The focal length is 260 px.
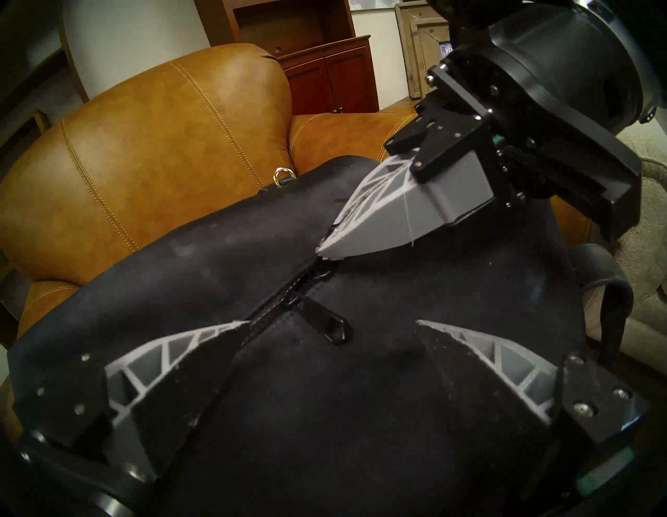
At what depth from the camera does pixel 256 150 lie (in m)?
0.553

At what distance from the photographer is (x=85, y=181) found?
38.1cm

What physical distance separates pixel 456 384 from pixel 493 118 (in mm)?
98

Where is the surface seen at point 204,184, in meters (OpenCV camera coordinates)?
(-0.257, -0.147, 0.491)

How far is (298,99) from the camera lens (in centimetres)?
131.0

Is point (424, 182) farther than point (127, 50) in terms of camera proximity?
No

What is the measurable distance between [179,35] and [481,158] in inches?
68.54

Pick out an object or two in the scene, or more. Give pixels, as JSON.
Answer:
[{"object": "zipper", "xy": [285, 299]}]

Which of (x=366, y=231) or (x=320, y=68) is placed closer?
(x=366, y=231)

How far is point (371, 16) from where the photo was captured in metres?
1.839

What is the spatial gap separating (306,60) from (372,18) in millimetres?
1253

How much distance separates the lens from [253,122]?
21.74 inches

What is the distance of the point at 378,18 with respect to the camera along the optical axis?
74.42 inches

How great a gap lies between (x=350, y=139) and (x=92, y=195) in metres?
0.519

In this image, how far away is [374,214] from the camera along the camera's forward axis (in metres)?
0.109

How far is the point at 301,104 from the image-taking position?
1.332 metres

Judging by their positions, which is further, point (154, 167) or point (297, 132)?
point (297, 132)

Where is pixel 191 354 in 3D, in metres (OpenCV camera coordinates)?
(-0.043, 0.030, 0.073)
